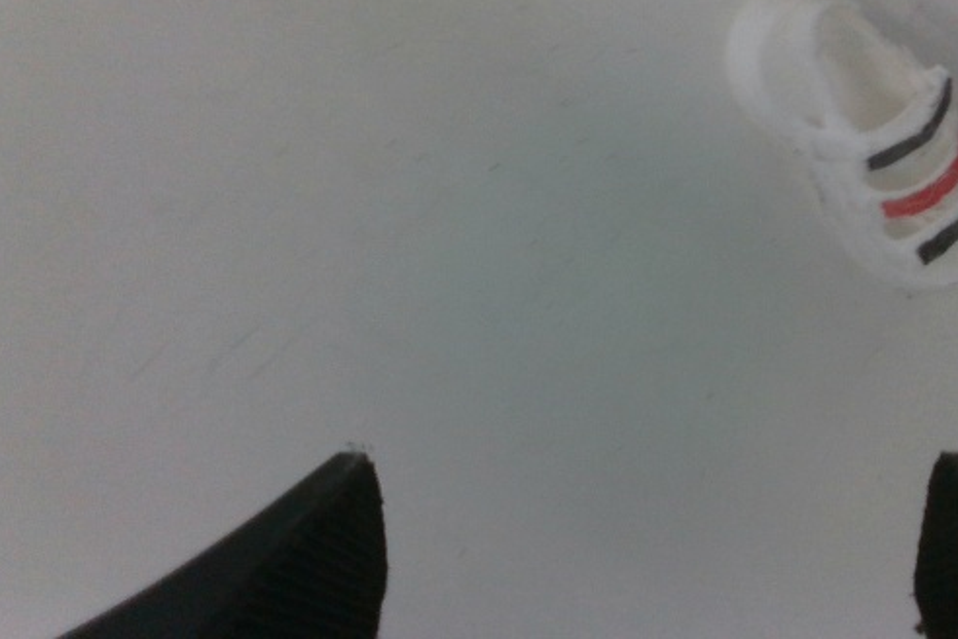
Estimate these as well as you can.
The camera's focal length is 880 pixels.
Measured from the fingertips, the shoe @ 879,133 is 19.5 cm away.
